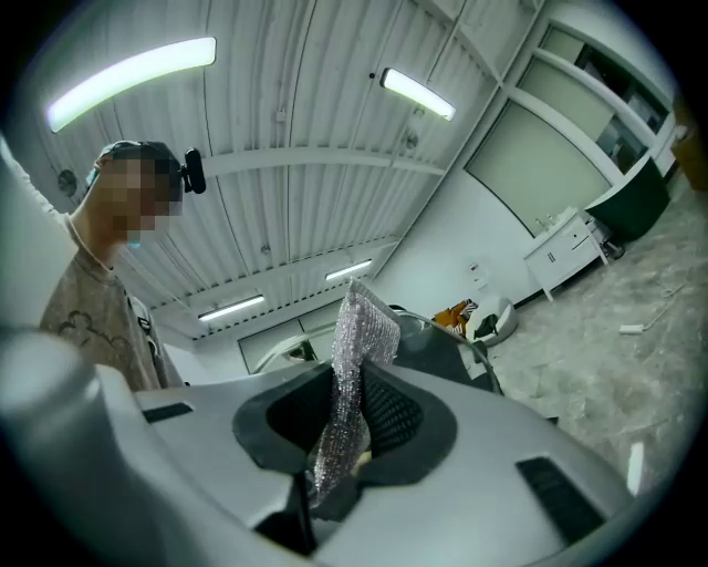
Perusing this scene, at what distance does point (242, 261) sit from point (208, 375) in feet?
10.915

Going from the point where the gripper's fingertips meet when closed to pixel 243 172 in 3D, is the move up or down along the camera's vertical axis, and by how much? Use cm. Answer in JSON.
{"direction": "up", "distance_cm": 114.4}

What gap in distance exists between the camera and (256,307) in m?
3.683

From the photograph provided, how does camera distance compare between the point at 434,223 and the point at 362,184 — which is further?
the point at 434,223

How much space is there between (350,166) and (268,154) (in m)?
1.080

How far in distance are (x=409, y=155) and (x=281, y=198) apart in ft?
6.686

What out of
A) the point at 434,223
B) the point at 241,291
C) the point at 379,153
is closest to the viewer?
the point at 379,153

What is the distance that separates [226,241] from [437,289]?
13.671ft

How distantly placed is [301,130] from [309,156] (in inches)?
11.43

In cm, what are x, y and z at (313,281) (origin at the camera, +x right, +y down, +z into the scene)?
(-96.9, 1.4, 418.7)

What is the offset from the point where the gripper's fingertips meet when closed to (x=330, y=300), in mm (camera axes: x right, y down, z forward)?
(-649, 537, 4935)

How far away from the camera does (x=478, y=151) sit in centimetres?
211.7

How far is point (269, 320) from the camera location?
4249mm

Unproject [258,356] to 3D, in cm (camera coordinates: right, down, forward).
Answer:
(-244.0, 195.4, 383.8)

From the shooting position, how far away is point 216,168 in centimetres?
102.7

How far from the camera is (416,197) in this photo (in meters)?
3.281

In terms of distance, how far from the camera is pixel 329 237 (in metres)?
3.006

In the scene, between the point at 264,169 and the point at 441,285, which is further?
the point at 441,285

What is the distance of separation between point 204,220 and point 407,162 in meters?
2.780

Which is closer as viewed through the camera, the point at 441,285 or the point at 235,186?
the point at 235,186

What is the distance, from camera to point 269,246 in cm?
239.2

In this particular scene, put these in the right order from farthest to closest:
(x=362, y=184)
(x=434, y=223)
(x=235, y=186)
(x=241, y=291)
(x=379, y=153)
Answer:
(x=434, y=223)
(x=241, y=291)
(x=362, y=184)
(x=379, y=153)
(x=235, y=186)

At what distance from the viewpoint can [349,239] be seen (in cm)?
340.6

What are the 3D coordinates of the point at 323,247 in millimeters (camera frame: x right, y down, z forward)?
(-544, -652, 3166)

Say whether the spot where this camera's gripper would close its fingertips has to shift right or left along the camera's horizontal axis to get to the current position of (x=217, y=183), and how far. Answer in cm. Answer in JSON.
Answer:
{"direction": "left", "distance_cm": 132.2}

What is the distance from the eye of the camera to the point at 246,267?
2.452 meters

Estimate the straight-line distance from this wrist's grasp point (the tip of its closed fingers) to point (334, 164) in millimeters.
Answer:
2254
